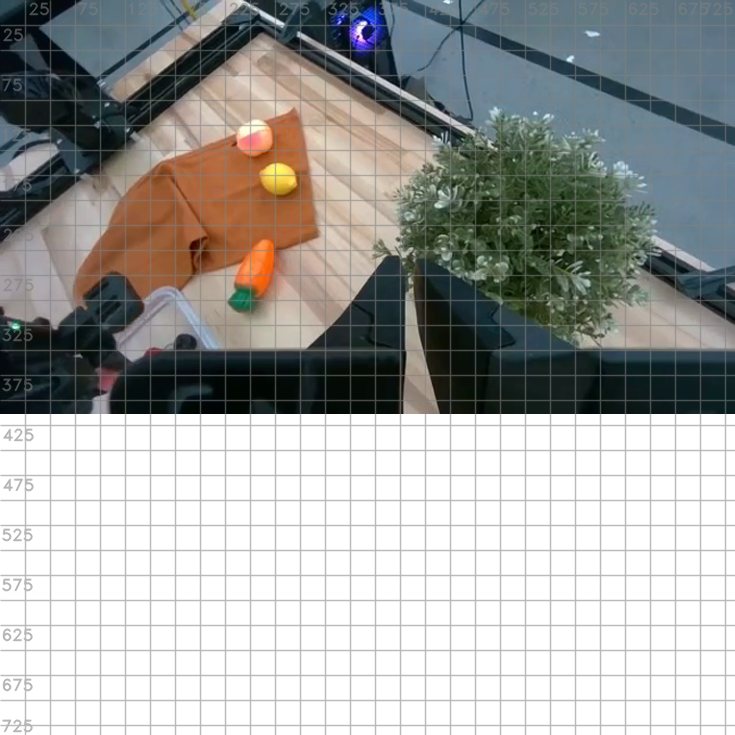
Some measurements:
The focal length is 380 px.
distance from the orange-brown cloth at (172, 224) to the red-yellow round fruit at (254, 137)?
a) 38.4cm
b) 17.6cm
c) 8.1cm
b) 17.6cm
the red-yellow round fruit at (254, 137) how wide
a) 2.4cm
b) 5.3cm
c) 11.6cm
b) 5.3cm
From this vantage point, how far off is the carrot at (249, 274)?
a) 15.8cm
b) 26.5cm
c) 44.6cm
c) 44.6cm
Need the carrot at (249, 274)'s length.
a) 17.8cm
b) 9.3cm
b) 9.3cm
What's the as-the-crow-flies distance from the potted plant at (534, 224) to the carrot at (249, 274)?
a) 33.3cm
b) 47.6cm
a) 33.3cm
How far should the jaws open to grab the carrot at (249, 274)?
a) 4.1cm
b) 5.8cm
a) 4.1cm
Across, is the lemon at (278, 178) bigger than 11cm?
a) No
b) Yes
a) No
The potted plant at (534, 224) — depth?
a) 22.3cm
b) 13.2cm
a) 22.3cm
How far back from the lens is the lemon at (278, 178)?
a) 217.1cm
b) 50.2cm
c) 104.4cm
b) 50.2cm
